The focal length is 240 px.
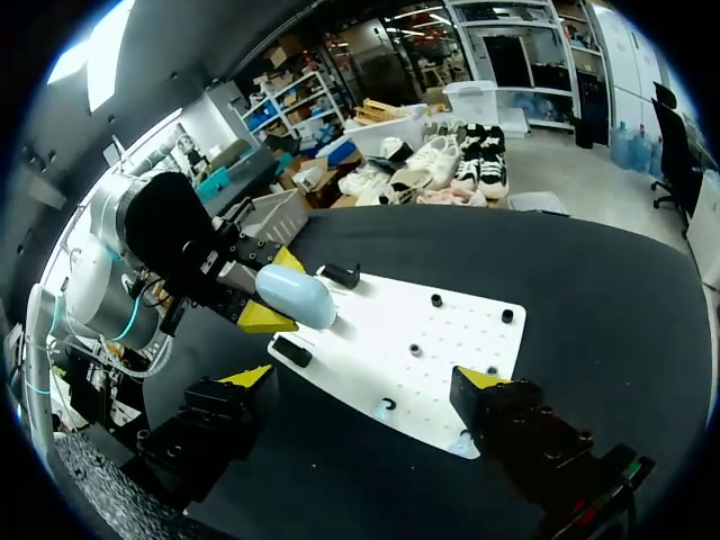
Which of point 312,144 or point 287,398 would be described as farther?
point 312,144

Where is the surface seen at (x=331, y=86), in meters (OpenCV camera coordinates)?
(-0.471, -2.743, 2.451)

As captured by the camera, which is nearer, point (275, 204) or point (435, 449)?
point (435, 449)

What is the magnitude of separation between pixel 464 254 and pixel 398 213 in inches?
6.21

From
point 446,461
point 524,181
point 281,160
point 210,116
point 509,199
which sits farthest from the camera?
point 210,116

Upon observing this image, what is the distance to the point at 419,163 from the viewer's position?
81.8 cm

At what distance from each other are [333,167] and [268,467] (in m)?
2.110

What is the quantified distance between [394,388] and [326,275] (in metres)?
0.179

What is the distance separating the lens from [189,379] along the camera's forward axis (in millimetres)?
358

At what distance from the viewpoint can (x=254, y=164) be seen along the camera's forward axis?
1.206m

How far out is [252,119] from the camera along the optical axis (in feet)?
11.341

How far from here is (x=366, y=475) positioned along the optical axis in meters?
0.174

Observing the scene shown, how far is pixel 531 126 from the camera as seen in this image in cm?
191.0

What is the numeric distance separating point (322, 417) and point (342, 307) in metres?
0.142

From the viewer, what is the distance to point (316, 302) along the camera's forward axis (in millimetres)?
131

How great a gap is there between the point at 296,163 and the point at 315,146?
24.76 inches

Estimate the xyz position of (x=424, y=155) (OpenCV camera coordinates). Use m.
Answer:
(0.234, -0.499, 0.820)

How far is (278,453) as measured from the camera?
8.49 inches

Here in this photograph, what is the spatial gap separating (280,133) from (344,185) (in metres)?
3.644

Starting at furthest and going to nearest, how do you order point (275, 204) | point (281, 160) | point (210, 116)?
point (210, 116) > point (281, 160) > point (275, 204)

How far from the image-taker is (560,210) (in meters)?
1.058

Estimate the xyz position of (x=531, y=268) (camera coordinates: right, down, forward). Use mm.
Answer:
(201, -17, 236)

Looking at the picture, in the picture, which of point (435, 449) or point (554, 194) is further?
point (554, 194)
